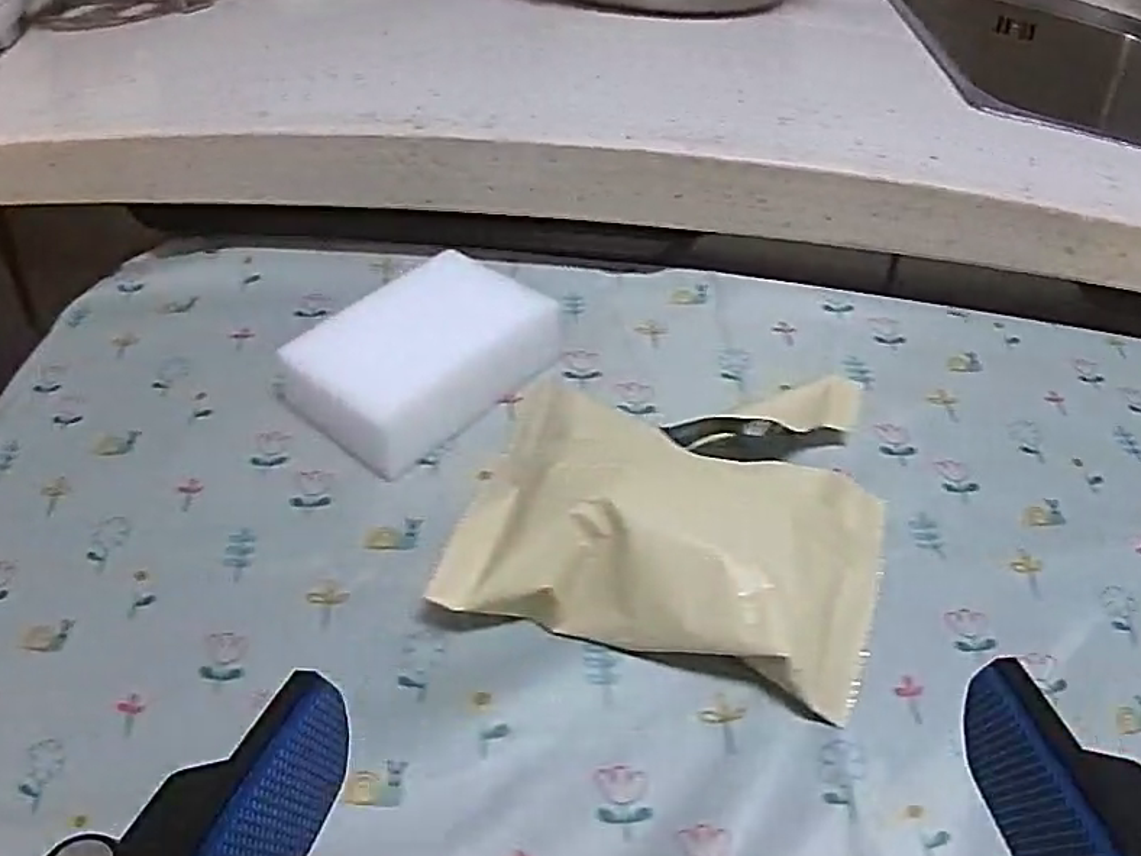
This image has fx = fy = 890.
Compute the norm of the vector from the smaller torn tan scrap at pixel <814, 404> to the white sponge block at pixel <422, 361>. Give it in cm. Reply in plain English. The straight-line distance between the smaller torn tan scrap at pixel <814, 404> and the white sponge block at pixel <422, 361> is 15.1 cm.
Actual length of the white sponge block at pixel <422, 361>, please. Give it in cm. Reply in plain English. Based on the photo, the length of the white sponge block at pixel <422, 361> is estimated at 10.4 cm.
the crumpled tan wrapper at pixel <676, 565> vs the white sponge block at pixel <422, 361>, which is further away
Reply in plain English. Looking at the crumpled tan wrapper at pixel <676, 565> and the white sponge block at pixel <422, 361>, the one further back is the white sponge block.
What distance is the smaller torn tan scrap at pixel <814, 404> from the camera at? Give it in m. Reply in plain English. Measured from the camera, the smaller torn tan scrap at pixel <814, 404> is 0.338 m away.
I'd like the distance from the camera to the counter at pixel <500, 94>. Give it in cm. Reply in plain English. Along the camera's viewing axis, the counter at pixel <500, 94> is 41.6 cm out.
